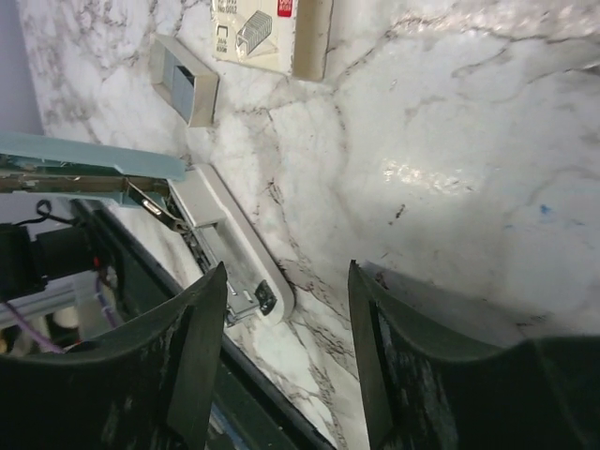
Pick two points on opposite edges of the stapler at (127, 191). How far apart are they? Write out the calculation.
True size ≈ 14.5 cm
Edges: (31, 135), (290, 287)
Size in the image = √((290 - 31)² + (287 - 135)²) = 300 px
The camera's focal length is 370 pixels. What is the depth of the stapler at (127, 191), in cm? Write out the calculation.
Distance = focal length × true size / size in the image = 370 × 14.5 / 300 = 17.9 cm
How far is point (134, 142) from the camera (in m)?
0.307
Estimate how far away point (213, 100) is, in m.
0.199
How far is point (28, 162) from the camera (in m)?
0.178
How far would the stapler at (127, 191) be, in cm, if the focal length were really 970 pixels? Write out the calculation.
Distance = focal length × true size / size in the image = 970 × 14.5 / 300 = 46.9 cm
